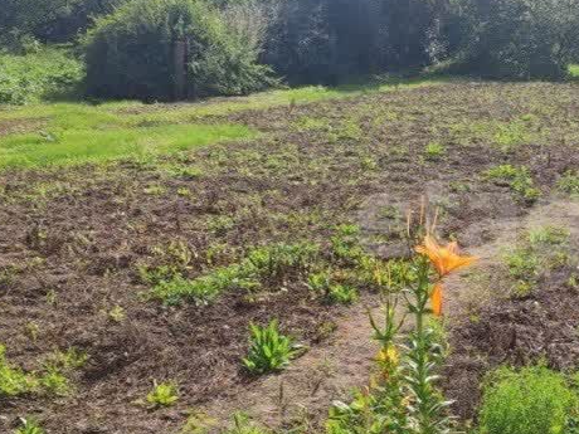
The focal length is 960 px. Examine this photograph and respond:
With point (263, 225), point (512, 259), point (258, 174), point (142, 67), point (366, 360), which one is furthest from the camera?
point (142, 67)

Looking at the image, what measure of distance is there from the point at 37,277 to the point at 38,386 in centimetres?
192

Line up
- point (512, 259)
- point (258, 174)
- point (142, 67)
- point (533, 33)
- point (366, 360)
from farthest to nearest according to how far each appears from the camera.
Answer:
point (533, 33) → point (142, 67) → point (258, 174) → point (512, 259) → point (366, 360)

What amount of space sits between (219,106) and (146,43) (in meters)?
3.11

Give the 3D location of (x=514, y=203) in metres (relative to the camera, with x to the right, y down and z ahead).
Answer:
(2.04, -0.12, 8.62)

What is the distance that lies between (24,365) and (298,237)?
2.78 meters

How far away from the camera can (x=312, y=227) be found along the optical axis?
7.84 m

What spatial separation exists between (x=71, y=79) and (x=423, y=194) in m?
14.9

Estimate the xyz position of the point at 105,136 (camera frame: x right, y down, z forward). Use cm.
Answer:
(-233, -106, 1326)

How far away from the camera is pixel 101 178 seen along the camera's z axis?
404 inches

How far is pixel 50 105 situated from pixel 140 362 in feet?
47.2

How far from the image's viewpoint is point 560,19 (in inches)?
1017

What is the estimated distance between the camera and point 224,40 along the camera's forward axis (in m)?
20.8

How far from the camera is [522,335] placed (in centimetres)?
507

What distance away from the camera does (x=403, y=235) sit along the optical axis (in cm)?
740

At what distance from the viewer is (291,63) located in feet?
80.4

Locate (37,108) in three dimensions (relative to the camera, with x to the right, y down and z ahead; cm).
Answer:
(-425, -189, 1791)

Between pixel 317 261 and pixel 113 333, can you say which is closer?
pixel 113 333

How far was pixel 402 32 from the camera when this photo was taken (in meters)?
27.7

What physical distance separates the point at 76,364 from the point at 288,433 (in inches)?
56.0

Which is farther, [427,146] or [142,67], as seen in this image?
[142,67]

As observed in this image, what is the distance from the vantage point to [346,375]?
477 cm
